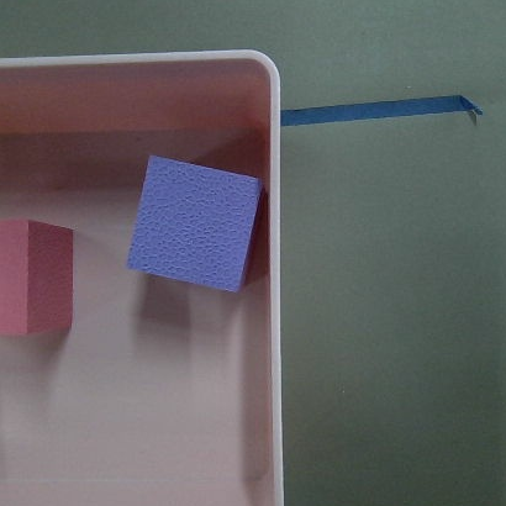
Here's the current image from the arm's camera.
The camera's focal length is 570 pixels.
> will need to grip the purple block seen at (196, 209), how wide is it
A) 35mm
B) 12mm
C) 20mm
D) 60mm
D
> Depth of the purple block seen at (196, 209) from the viewer?
A) 453mm
B) 197mm
C) 299mm
C
